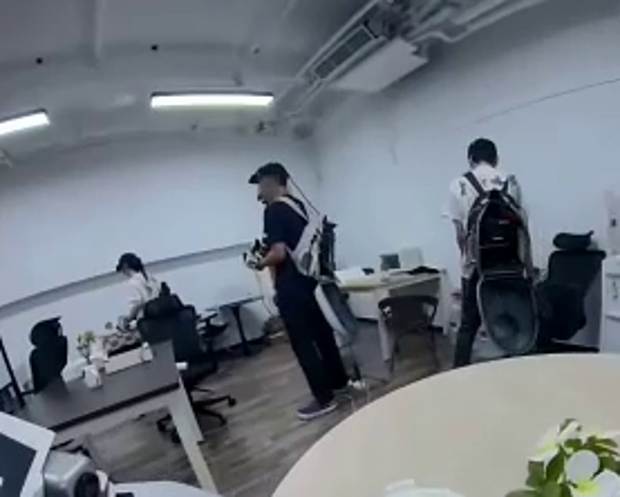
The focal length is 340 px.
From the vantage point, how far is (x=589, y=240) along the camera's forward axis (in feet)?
6.32

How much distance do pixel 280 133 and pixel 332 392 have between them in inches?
138.40

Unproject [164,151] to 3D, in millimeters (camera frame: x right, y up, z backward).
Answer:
(-1637, 1141, -3996)

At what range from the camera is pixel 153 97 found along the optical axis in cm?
297.8

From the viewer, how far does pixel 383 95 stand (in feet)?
12.25

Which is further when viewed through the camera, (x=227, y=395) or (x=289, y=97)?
(x=289, y=97)

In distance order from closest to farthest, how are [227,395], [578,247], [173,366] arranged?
[173,366]
[578,247]
[227,395]

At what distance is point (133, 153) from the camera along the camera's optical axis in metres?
3.85

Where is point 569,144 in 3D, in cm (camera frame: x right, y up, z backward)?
(179.0, 88.8, -210.0)

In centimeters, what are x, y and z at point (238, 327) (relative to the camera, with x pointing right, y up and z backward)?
(-86.4, -90.1, -400.0)

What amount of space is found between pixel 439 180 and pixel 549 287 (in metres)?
1.57

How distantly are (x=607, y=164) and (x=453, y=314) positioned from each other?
1803 millimetres

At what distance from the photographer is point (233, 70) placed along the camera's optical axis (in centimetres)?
355.1

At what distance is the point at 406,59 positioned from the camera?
2978 mm

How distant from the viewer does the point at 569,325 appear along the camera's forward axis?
1.74 m

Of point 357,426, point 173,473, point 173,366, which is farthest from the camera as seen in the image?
point 173,473

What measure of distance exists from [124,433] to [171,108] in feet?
10.51

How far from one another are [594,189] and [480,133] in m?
1.11

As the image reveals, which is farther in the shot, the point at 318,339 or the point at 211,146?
the point at 211,146

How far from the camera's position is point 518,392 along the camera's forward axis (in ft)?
1.78

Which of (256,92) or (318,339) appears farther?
(256,92)

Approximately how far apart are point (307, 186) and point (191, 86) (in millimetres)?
1892

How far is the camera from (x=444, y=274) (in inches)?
121.24
